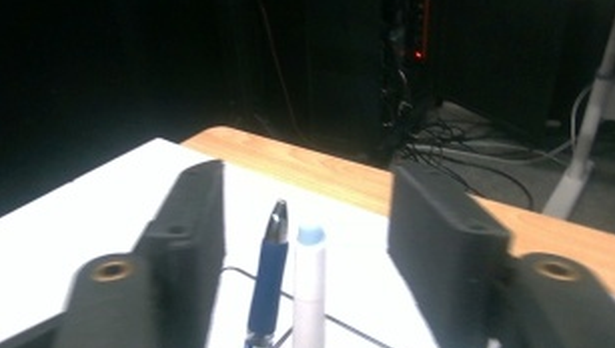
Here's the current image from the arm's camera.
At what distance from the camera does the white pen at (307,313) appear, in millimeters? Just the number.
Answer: 168
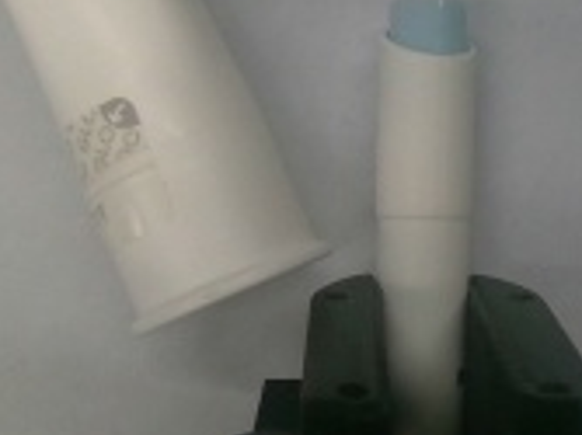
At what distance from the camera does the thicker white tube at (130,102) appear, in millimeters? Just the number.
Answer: 86
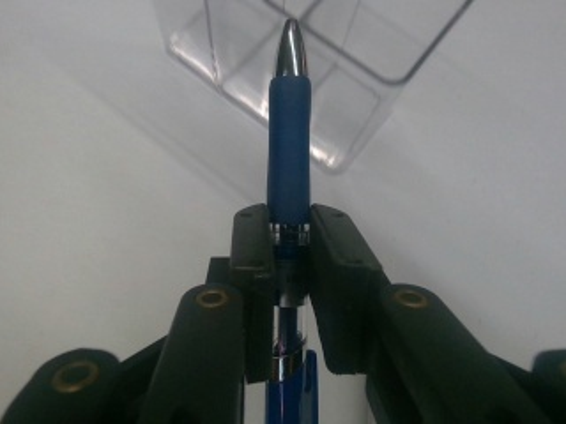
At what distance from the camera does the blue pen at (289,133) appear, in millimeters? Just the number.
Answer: 85
